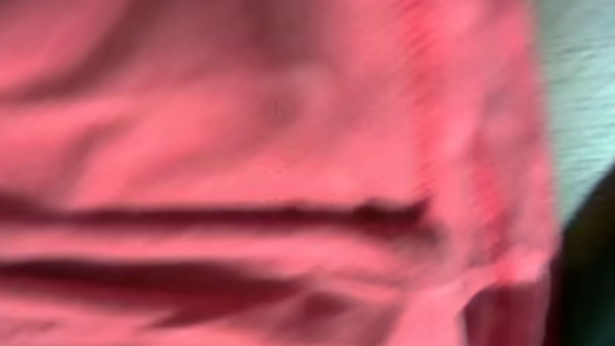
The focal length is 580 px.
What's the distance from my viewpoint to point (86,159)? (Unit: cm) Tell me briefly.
14 cm or so.
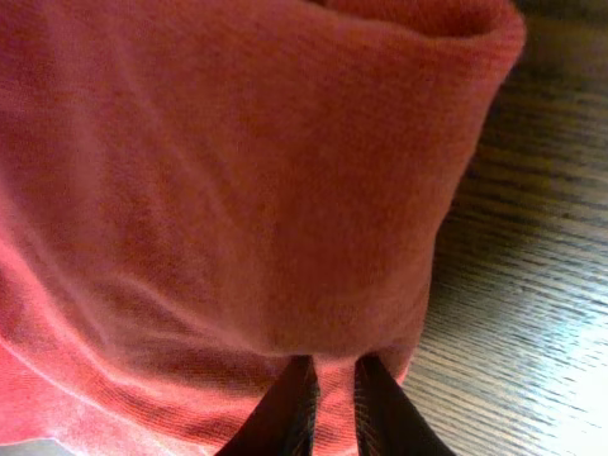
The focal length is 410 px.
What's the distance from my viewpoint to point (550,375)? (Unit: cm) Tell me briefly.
8 cm or so.
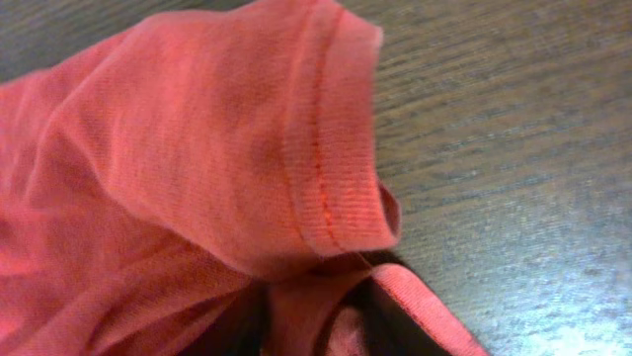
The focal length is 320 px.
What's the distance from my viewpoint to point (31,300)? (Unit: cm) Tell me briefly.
12 cm or so.
